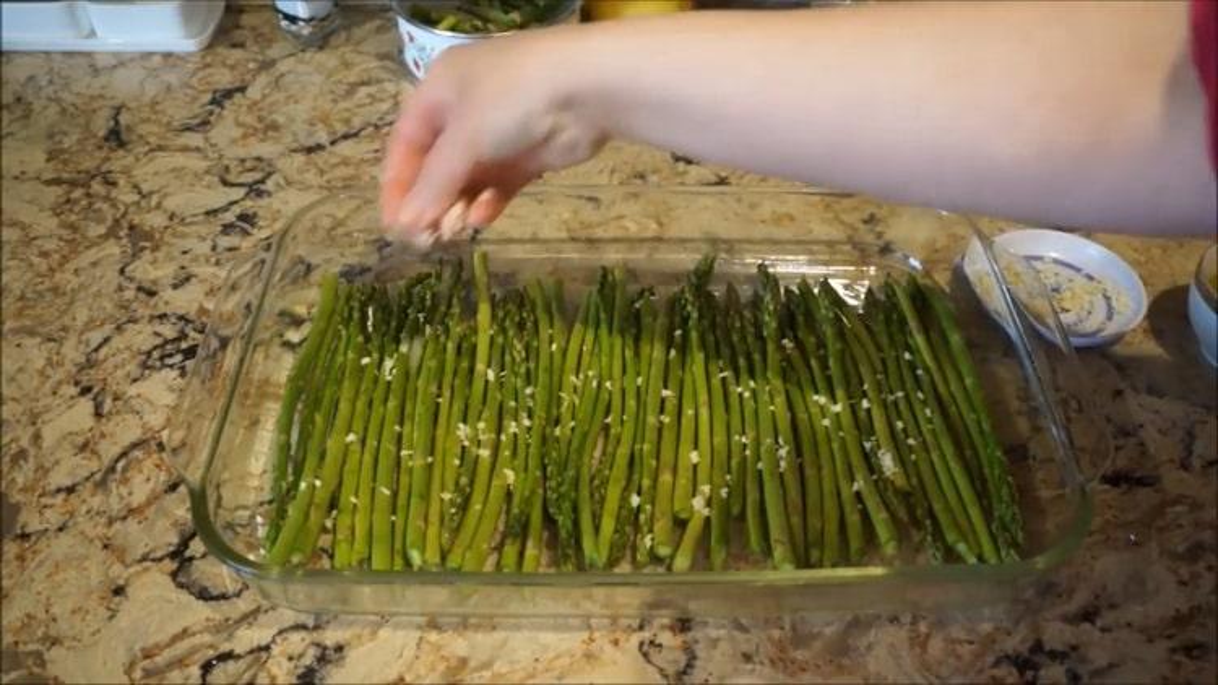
Q1. What would the white bowl at (1069, 284) measure tip to tip? [mm]
A1. 86

Q2. What's the camera depth reading for the white bowl at (1069, 284)? [mm]
A2. 777

Q3. How long is the pile of asparagus at (635, 427) please? [mm]
A3. 292

Q4. How far apart, point to point, are the pile of asparagus at (635, 427) and the white bowl at (1069, 284)? [mm]
A4. 225

